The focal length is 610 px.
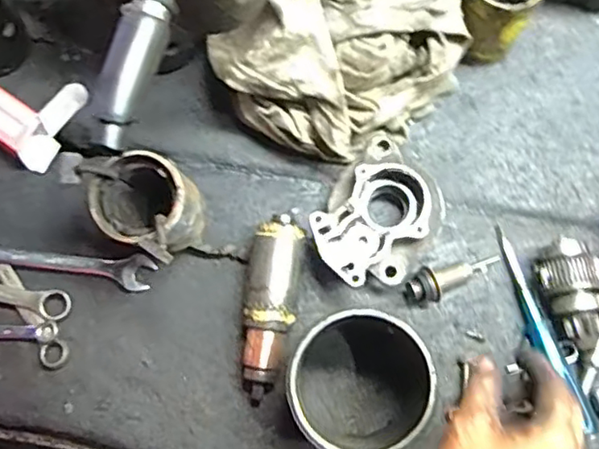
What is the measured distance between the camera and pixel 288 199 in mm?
604

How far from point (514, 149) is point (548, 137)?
40mm

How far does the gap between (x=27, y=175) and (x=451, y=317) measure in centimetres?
44.3

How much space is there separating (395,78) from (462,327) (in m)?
0.241

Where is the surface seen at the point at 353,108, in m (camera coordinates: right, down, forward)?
(0.047, -0.102, 0.533)

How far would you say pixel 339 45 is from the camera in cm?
50.8

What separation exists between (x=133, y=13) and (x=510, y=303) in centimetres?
41.6

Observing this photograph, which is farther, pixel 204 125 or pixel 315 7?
pixel 204 125

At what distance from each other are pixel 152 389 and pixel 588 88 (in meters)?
0.530

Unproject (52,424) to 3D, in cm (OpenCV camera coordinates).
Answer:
(-22.8, 18.5, 56.1)

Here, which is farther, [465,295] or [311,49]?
[465,295]

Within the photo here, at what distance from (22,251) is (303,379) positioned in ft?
0.987

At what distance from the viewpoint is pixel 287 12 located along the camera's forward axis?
1.651ft

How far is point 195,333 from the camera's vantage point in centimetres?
58.1

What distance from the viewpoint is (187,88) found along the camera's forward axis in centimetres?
62.3

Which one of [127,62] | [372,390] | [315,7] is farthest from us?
[372,390]

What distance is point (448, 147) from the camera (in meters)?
0.609

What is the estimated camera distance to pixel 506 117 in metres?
0.615

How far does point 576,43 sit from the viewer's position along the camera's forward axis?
24.97 inches

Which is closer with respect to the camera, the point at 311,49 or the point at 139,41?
the point at 139,41

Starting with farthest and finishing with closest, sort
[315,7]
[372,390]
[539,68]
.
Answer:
[539,68] → [372,390] → [315,7]

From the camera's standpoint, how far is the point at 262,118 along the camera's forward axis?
1.854 ft

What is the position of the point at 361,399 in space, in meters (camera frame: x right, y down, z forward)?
(0.058, 0.163, 0.564)
